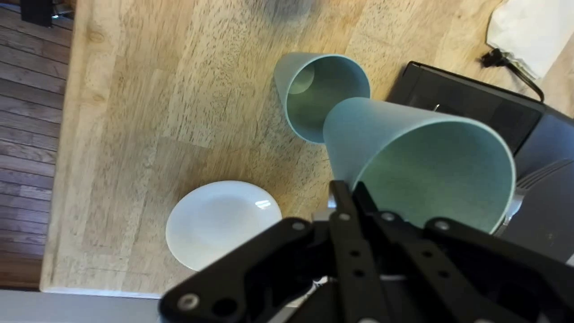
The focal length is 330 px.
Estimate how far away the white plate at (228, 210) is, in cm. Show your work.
True span ≈ 16.2 cm
Edge pixels: (168, 247), (262, 189)
Apparent span = √((262 − 168)² + (247 − 189)²) = 110 px
Depth = focal length × true span ÷ apparent span = 330 × 16.2 ÷ 110 = 48.6 cm
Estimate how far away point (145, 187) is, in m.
0.45
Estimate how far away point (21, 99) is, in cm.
116.2
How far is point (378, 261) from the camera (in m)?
0.12
